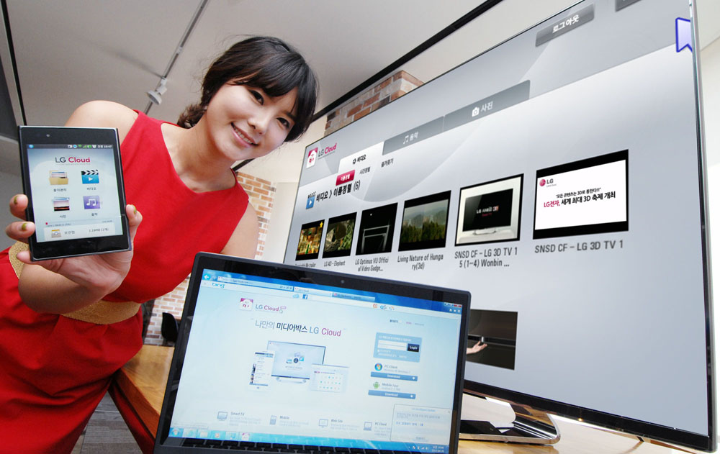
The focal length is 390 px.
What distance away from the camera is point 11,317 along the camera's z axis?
3.01ft

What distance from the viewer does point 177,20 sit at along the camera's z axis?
9.57 ft

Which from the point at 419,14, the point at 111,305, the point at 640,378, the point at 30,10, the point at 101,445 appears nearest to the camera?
the point at 640,378

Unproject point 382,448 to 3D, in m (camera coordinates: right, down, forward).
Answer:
(0.04, 0.35, 0.63)

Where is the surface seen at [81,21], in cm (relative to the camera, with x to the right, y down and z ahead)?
(-218, -161, 308)

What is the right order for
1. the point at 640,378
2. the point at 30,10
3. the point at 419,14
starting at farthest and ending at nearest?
the point at 30,10
the point at 419,14
the point at 640,378

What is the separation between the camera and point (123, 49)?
3.36 m

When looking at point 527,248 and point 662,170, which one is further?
point 527,248

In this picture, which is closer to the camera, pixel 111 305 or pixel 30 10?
pixel 111 305

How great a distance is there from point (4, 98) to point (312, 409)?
5.82m

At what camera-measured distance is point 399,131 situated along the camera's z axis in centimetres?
184

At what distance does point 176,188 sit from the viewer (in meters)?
1.08

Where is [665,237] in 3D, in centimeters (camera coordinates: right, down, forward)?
(62, 2, 80)

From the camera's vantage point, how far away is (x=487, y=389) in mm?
1035

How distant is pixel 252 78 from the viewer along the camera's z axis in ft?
3.47

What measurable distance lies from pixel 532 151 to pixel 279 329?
882 mm

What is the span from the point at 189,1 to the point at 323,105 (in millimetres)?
1256

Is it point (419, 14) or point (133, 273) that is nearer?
point (133, 273)

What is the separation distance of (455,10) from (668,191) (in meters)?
1.85

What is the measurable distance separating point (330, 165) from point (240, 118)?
127 cm

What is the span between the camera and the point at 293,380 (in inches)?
23.9

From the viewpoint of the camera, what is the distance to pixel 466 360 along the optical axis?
1133 millimetres

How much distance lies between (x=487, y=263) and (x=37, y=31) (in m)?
4.11
